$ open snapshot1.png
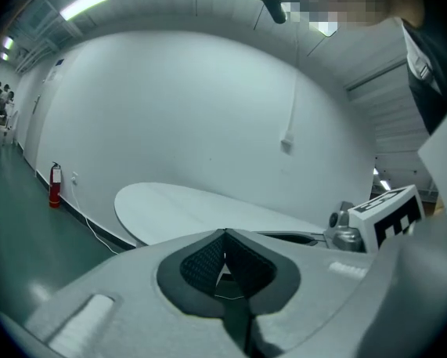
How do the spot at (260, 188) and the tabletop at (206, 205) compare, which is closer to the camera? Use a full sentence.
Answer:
For the spot at (260, 188) versus the tabletop at (206, 205), closer to the camera is the tabletop at (206, 205).
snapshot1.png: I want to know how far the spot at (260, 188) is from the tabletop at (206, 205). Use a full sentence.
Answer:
The actual distance between the spot at (260, 188) and the tabletop at (206, 205) is close to 19.9 in.
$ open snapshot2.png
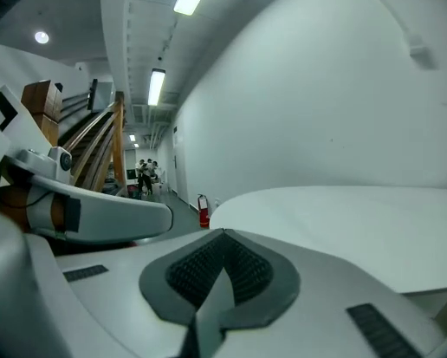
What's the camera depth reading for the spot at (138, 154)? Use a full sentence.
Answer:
By my estimate, the spot at (138, 154) is 195.2 in from the camera.
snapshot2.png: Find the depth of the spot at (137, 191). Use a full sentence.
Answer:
The estimated depth of the spot at (137, 191) from the camera is 133.9 in.
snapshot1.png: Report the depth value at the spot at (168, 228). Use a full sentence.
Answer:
The spot at (168, 228) sits 10.3 in from the camera.
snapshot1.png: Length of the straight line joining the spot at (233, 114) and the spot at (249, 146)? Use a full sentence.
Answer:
A straight line from the spot at (233, 114) to the spot at (249, 146) would be 10.4 in long.
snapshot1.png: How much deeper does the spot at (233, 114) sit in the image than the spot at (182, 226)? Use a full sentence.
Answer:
The distance from the camera to the spot at (233, 114) exceeds that to the spot at (182, 226) by 19.6 in.
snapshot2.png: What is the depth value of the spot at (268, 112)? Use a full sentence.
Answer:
The distance from the camera to the spot at (268, 112) is 31.6 in.
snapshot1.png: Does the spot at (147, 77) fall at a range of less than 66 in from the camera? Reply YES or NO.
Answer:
YES.
